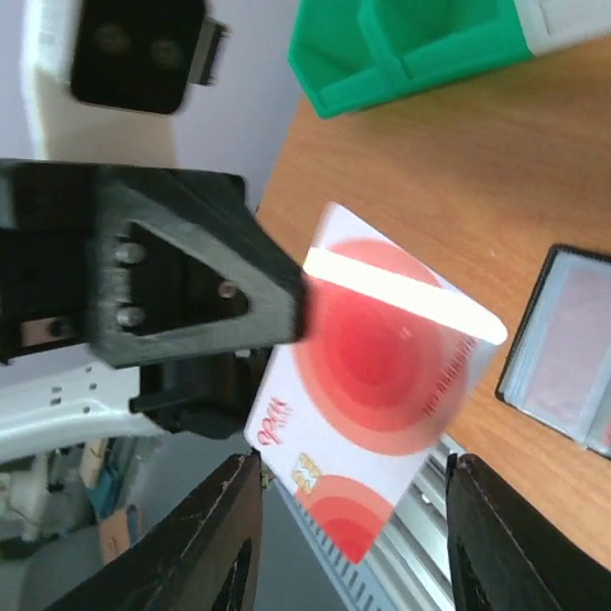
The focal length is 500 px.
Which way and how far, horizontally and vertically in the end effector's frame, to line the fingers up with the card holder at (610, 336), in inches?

right: 5.3 and down: 2.3

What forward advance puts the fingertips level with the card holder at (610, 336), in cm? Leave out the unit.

15.8

